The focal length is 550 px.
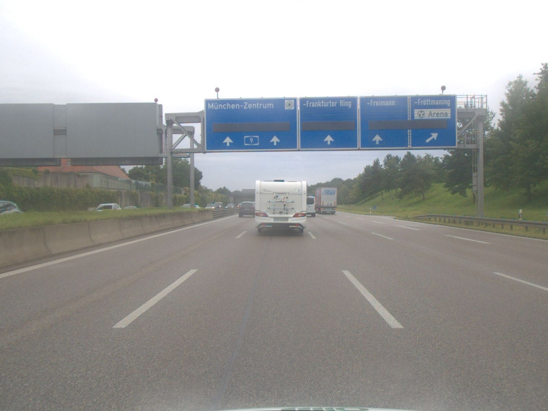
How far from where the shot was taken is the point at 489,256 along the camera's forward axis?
1652 centimetres

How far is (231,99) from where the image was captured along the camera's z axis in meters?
41.2

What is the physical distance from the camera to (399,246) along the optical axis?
2009 cm

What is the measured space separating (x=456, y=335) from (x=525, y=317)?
1.81 m

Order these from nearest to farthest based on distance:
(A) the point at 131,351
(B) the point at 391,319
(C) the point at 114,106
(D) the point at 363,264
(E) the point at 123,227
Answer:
(A) the point at 131,351, (B) the point at 391,319, (D) the point at 363,264, (E) the point at 123,227, (C) the point at 114,106

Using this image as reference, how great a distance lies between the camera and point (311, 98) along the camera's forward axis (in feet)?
134

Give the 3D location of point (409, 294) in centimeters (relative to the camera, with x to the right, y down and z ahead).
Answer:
(229, 143, 927)

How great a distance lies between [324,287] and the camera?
1013 centimetres

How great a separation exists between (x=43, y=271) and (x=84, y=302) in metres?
4.52

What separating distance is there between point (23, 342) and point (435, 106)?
38.1 m

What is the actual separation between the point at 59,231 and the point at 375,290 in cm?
1051

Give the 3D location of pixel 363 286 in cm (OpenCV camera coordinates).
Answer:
(166, 144, 1022)

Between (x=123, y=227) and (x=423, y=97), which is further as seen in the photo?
(x=423, y=97)

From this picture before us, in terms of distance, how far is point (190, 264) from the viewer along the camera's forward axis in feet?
45.8

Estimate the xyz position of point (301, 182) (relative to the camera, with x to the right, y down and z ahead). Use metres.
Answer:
(1.26, -1.01, 25.12)

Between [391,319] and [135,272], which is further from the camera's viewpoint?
[135,272]

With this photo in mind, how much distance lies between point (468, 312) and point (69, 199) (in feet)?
262

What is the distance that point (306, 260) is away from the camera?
15182 millimetres

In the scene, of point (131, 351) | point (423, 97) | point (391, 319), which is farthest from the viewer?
point (423, 97)

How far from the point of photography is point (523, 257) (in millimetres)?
16249

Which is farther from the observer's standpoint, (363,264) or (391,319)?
(363,264)

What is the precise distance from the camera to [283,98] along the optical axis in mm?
41106

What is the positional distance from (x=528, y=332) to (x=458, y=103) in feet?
118
